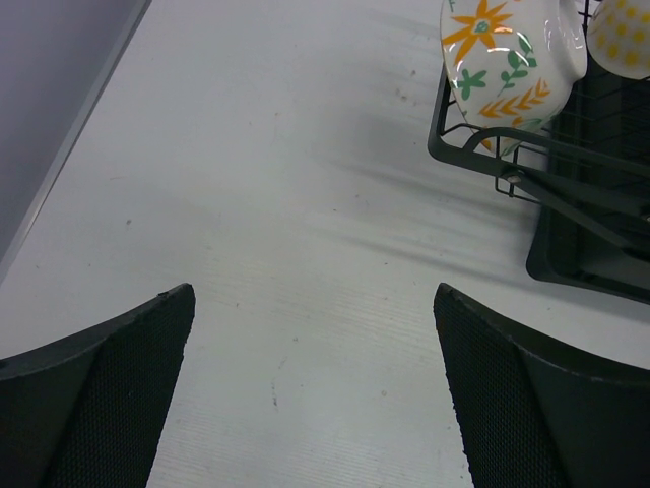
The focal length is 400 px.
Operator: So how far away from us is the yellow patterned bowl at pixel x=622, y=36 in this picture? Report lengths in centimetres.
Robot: From the viewpoint of this photo, the yellow patterned bowl at pixel x=622, y=36 is 30.3cm away.
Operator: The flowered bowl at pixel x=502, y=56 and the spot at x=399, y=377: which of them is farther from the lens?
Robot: Of the two, the flowered bowl at pixel x=502, y=56 and the spot at x=399, y=377, the farther is the spot at x=399, y=377.
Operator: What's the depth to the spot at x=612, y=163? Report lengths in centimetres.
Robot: Relative to the camera, the spot at x=612, y=163 sits at a depth of 22.4cm.
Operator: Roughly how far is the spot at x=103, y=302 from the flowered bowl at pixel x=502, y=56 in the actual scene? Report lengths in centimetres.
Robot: The distance separating the spot at x=103, y=302 and the flowered bowl at pixel x=502, y=56 is roughly 36.7cm.
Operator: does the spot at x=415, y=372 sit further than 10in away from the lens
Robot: Yes.
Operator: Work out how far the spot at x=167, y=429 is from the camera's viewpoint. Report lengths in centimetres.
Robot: Along the camera's viewing axis, the spot at x=167, y=429 is 33.3cm out.
